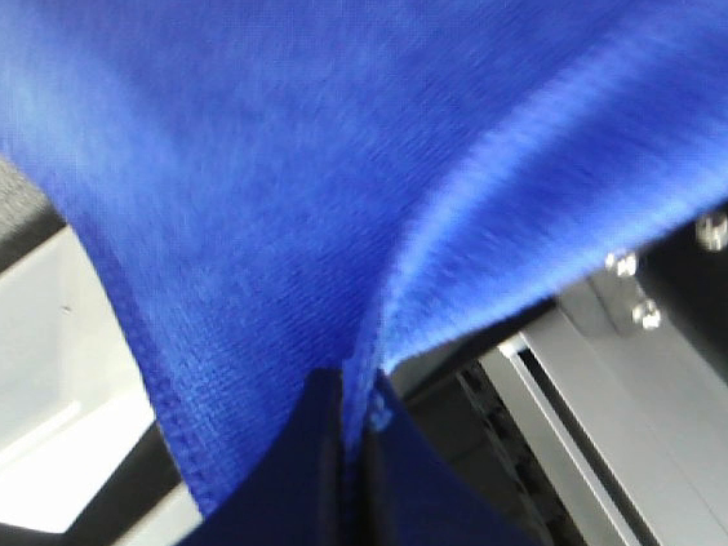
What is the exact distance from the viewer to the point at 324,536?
68 mm

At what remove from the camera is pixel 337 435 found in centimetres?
9.4

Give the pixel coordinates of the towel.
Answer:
(319,160)

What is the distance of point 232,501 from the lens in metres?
0.075

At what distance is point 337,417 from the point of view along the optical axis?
0.321 feet

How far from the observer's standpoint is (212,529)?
69mm

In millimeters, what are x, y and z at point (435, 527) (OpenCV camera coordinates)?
(8, 27, 71)

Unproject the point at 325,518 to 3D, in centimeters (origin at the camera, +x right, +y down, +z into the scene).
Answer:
(-0.4, 2.7, 7.2)

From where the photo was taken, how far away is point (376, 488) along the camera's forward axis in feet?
0.261

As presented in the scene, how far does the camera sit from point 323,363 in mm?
127

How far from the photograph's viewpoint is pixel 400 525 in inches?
2.79
